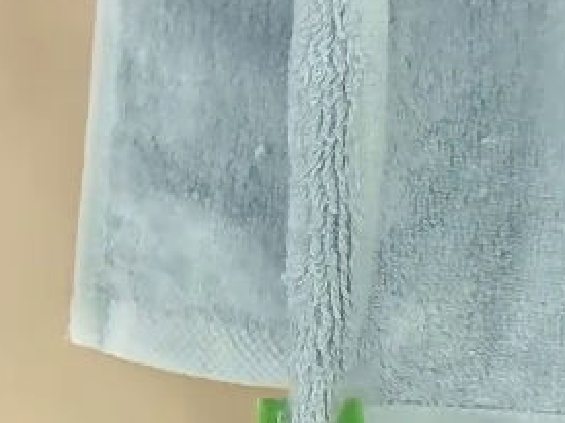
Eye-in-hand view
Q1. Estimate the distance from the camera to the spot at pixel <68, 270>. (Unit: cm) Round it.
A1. Somewhere near 22 cm.

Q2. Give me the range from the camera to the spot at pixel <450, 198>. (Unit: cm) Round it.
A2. Depth: 19 cm.

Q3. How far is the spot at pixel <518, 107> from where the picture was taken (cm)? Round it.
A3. Its depth is about 19 cm.

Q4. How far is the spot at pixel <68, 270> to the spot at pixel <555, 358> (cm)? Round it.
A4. Estimated: 15 cm.

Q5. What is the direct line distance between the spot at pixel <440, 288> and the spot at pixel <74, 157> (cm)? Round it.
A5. About 11 cm.

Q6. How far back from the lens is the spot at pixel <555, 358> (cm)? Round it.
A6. Close to 19 cm.

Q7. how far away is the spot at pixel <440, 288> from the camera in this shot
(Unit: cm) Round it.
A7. It's roughly 20 cm from the lens.

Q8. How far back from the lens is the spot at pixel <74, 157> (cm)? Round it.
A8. Depth: 21 cm.

